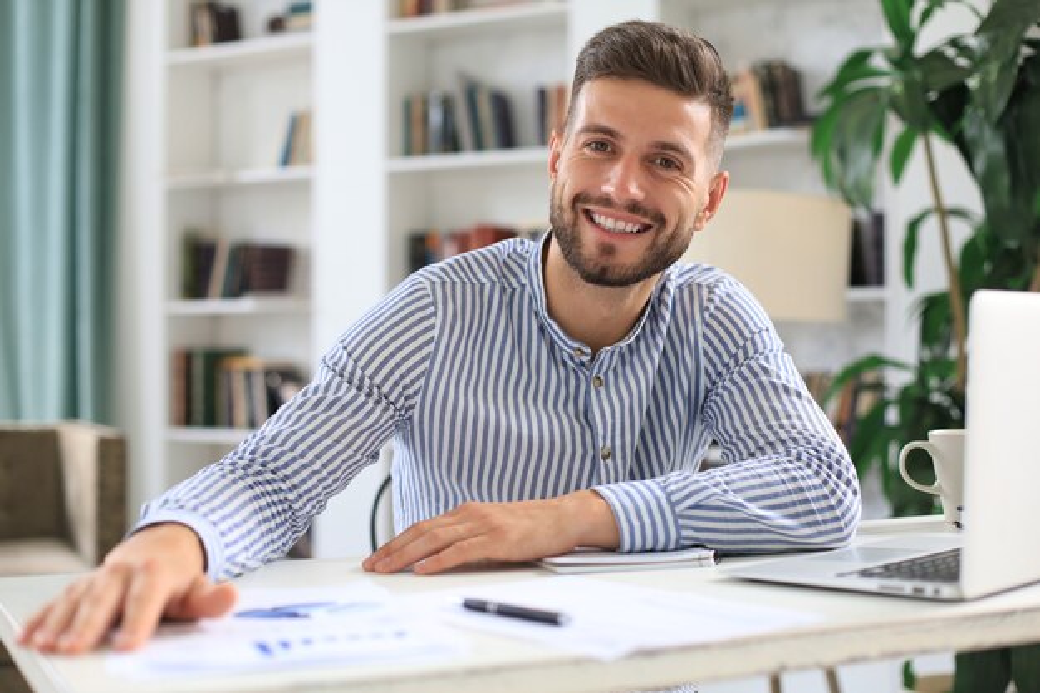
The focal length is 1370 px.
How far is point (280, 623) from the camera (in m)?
0.963
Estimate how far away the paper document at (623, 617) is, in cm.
104.7
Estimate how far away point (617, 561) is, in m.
1.350
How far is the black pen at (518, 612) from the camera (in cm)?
104.0
